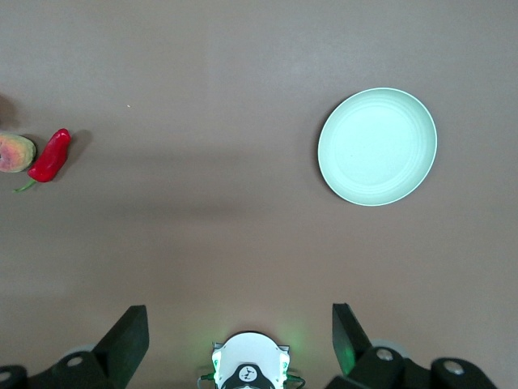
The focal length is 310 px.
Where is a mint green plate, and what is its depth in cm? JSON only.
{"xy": [378, 146], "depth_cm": 60.6}
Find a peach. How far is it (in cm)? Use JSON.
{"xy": [15, 152], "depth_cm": 58.0}
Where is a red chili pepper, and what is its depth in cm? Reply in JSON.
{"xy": [51, 156], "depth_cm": 60.1}
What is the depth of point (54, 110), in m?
0.61
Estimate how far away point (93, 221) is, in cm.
67.6
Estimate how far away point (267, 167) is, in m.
0.63
